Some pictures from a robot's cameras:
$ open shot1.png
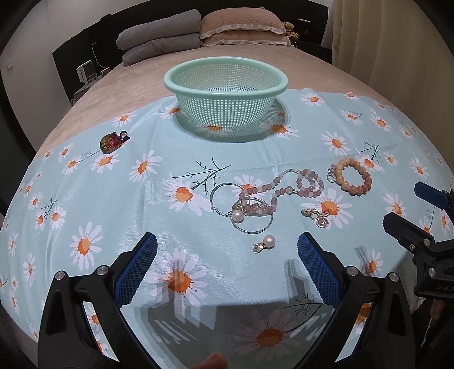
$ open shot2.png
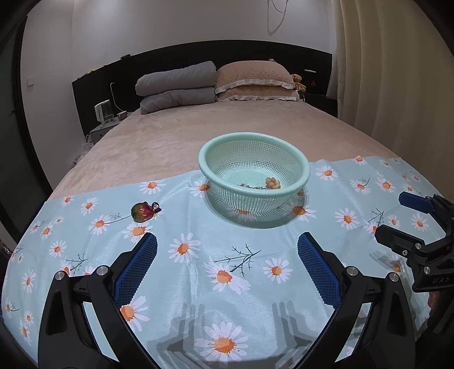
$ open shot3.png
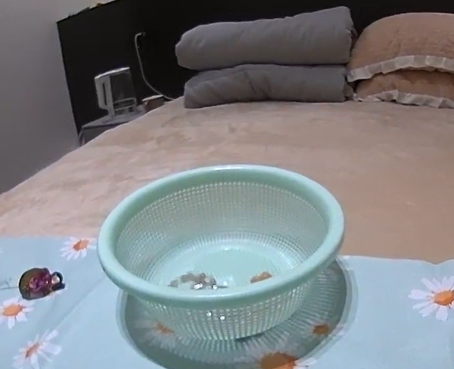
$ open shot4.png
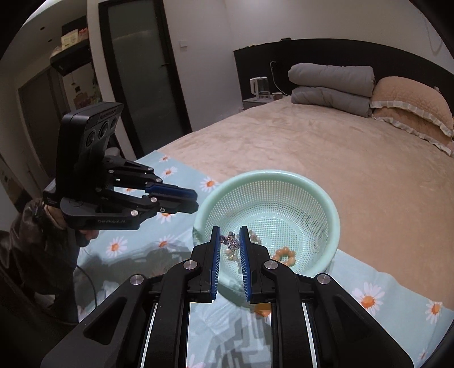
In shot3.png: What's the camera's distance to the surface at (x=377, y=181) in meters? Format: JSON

{"estimate_m": 0.565}

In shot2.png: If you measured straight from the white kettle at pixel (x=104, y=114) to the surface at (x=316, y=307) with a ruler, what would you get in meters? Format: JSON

{"estimate_m": 1.842}

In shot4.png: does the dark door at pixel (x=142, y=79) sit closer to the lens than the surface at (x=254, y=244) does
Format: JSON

{"estimate": false}

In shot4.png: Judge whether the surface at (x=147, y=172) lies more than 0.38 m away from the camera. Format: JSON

{"estimate": false}

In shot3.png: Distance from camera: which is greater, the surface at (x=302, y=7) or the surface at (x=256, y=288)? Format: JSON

{"estimate": "surface at (x=302, y=7)"}

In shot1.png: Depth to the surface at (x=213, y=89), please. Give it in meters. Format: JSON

{"estimate_m": 0.343}

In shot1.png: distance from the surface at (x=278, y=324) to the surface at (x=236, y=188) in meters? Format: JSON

{"estimate_m": 0.151}

